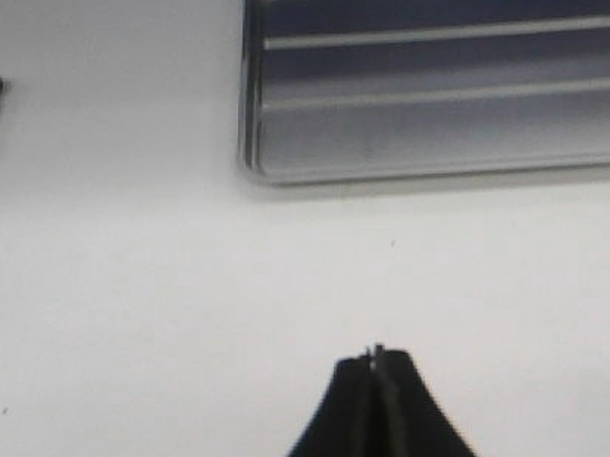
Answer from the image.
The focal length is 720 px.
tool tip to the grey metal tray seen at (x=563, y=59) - 0.303 meters
